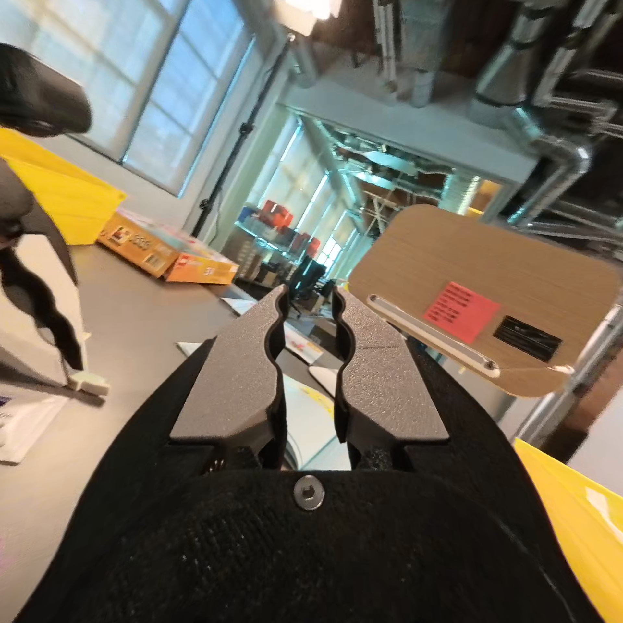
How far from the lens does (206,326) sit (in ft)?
1.302

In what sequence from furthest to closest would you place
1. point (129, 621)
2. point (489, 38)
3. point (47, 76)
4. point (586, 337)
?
point (489, 38) > point (586, 337) > point (47, 76) > point (129, 621)

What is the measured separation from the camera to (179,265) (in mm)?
476

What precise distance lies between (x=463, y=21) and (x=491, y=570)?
3471mm

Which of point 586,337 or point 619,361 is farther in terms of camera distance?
point 619,361

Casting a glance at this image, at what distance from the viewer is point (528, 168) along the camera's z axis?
2324mm

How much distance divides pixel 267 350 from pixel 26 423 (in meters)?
0.163

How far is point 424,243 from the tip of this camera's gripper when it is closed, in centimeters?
39.1

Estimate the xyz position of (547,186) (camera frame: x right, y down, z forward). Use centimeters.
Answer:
(217.2, -115.2, 240.2)

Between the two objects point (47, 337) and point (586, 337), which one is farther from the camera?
point (586, 337)

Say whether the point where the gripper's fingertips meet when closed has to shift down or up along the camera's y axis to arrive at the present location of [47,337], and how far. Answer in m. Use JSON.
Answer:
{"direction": "down", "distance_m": 0.035}

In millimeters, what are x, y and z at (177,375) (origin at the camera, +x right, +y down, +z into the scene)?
(-41, 20, 81)

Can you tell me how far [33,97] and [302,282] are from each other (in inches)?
157.05

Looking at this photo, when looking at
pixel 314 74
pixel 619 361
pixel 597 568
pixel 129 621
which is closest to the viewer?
pixel 129 621

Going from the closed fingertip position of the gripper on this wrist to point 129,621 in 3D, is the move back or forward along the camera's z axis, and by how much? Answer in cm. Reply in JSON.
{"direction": "back", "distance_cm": 11.6}

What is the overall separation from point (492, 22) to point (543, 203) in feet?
5.184

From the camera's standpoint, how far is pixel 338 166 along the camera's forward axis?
15.754 feet

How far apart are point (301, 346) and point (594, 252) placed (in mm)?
4327

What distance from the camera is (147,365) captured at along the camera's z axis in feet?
0.811

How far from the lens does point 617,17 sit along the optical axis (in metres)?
1.525

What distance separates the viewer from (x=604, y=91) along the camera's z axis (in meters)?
2.011

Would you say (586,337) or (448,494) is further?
(586,337)

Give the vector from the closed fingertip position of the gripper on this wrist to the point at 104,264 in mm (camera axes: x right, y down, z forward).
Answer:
(-317, -58, 247)

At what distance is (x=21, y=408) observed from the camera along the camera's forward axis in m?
0.153

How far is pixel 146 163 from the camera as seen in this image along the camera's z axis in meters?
2.838

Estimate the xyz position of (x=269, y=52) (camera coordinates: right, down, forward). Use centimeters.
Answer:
(-51.6, -316.3, 318.7)

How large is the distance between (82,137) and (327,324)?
9.630 ft
